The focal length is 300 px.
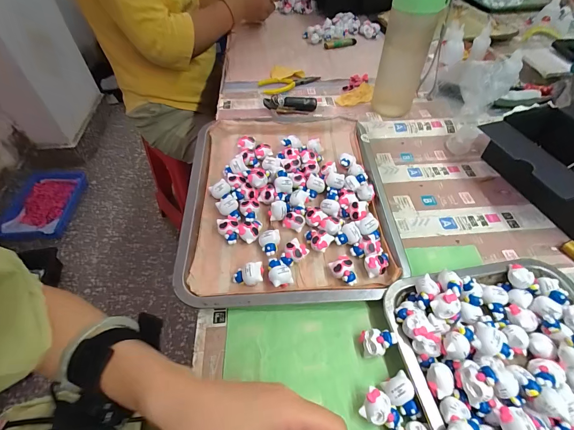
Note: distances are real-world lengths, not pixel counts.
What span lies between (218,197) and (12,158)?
1.745m

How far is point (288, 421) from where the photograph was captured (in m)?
0.185

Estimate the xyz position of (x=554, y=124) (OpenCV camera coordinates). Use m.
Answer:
(0.414, -0.140, 0.471)

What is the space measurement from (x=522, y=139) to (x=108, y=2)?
0.817 metres

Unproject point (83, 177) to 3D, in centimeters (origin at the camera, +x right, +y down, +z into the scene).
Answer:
(-108.1, -20.0, 161.7)

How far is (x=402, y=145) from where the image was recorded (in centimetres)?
51.1

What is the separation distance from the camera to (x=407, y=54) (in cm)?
47.3

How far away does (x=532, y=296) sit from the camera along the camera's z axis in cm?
31.7

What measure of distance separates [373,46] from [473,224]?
549mm

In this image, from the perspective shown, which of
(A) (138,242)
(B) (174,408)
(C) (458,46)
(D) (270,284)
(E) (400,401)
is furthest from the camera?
(A) (138,242)

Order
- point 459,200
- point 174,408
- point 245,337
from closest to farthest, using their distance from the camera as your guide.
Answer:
point 174,408 < point 245,337 < point 459,200

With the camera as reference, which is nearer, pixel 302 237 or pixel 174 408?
pixel 174 408

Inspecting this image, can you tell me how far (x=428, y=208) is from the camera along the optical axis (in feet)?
1.403

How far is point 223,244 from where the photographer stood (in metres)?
0.377

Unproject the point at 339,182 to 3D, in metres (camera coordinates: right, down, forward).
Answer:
(0.072, -0.044, 0.415)

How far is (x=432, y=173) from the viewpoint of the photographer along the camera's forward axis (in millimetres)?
473

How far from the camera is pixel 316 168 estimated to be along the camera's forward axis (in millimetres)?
435

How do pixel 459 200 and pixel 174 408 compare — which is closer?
pixel 174 408

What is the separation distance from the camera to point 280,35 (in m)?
0.826

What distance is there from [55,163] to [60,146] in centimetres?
12.2

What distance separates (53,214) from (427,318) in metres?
1.714

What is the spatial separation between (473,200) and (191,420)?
42.9 centimetres
